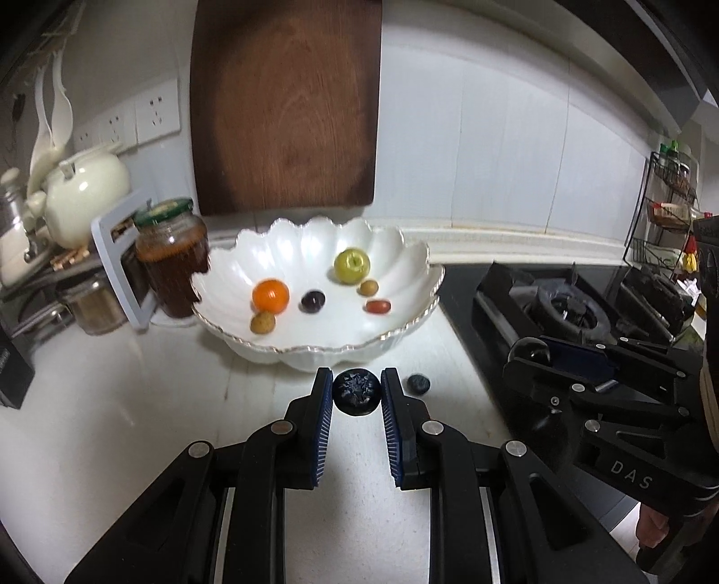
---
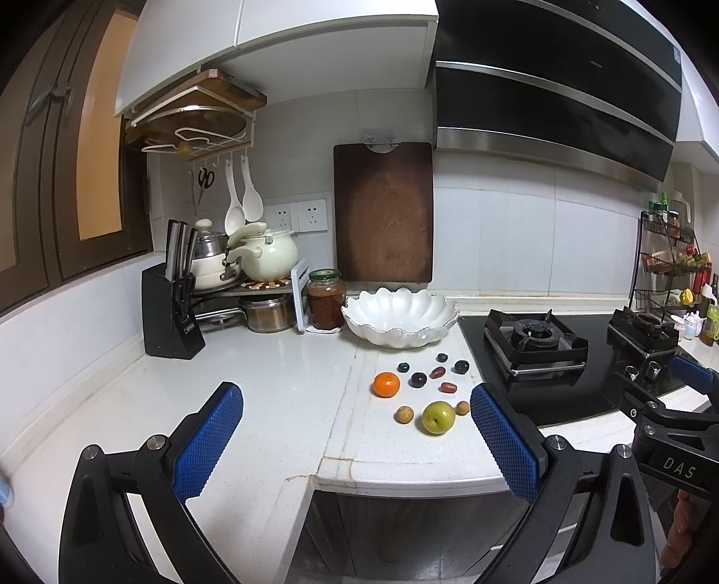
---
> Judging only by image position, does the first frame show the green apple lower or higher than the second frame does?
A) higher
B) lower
A)
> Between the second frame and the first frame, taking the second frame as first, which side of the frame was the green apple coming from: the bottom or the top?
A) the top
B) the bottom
B)
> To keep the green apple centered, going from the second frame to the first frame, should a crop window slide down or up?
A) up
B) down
A)
